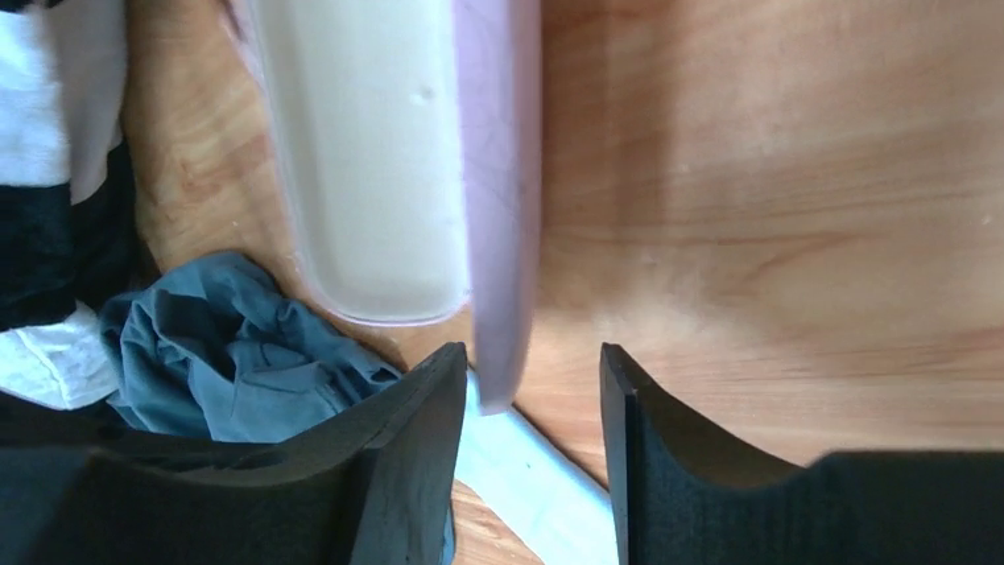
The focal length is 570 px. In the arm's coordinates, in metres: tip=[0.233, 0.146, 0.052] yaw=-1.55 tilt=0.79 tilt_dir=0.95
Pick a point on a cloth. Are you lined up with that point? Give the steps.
Cloth: at (67, 192)
Where the gripper would land if lowered vertically: (609, 309)
Gap right in the picture: about -0.342 m
Gap up in the picture: about -0.008 m, ignoring height (the point only appears above the landing spot because of the viewpoint)
Picture right, in the arm's axes = (cos(yaw), sin(yaw)) = (cos(-1.55), sin(-1.55)) = (0.021, -1.000)
Picture up, in the arm's axes = (-sin(yaw), cos(yaw)) = (1.000, 0.021)
Move = gap right * picture right + gap up * picture up = -0.342 * (0.021, -1.000) + (-0.008) * (1.000, 0.021) = (-0.015, 0.342) m
Target = tip + move = (0.233, 0.146) + (-0.015, 0.342) = (0.218, 0.488) m
Distance to move = sqrt((-0.015)^2 + 0.342^2) = 0.342 m
Lined up (within 0.02 m)? 0.342 >= 0.02, so no
